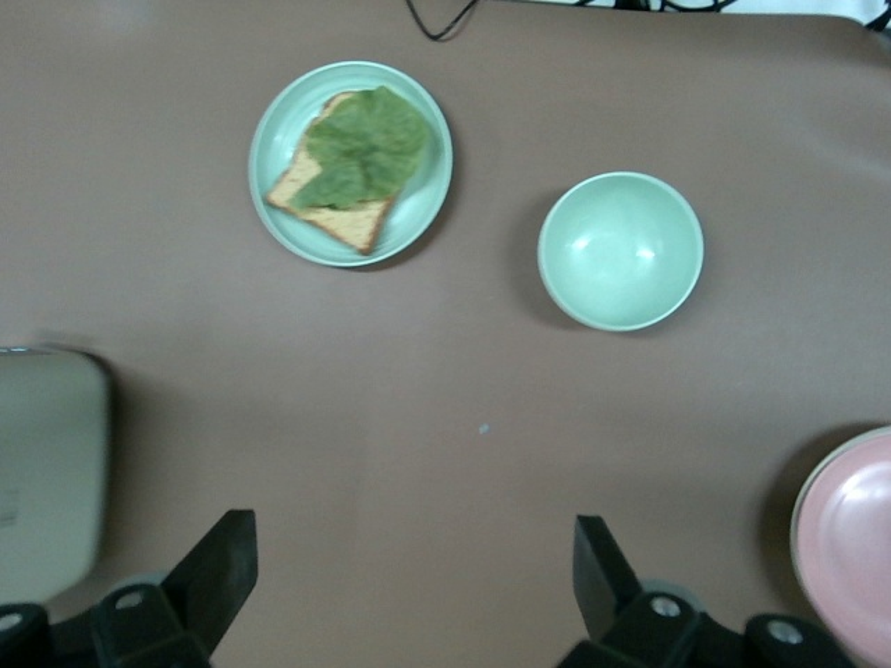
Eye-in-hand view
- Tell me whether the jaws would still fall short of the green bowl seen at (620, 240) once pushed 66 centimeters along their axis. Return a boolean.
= false
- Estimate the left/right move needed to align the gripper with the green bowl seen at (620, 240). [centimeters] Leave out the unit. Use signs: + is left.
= -16.6
